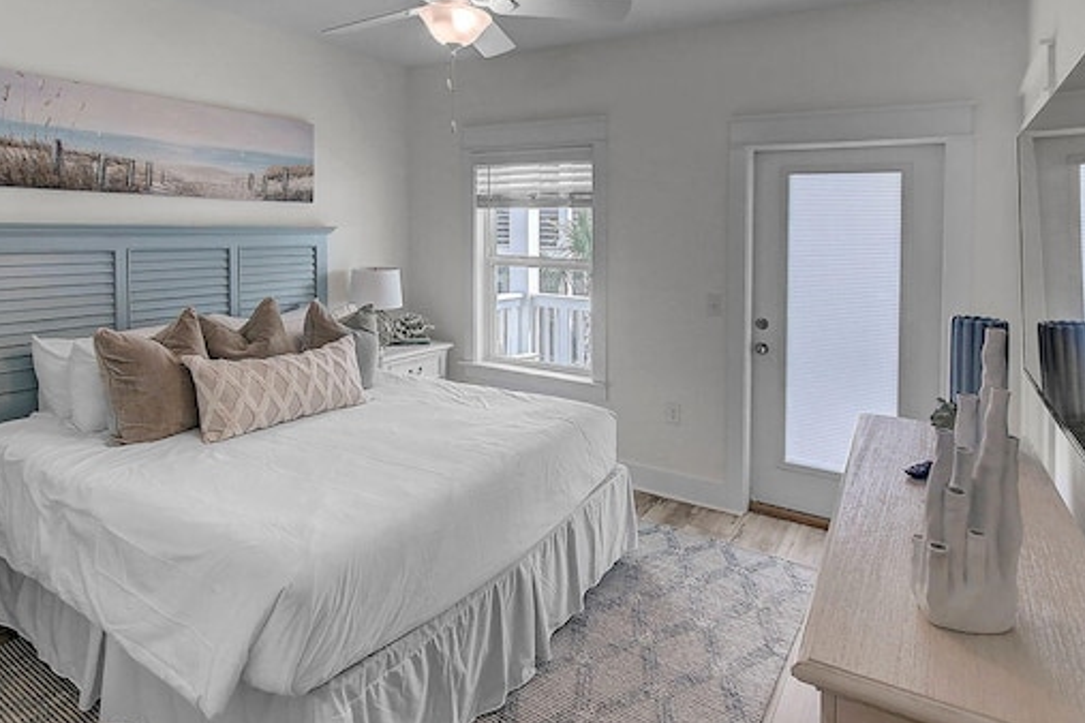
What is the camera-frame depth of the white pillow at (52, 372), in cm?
296.5
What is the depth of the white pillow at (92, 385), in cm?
279.1
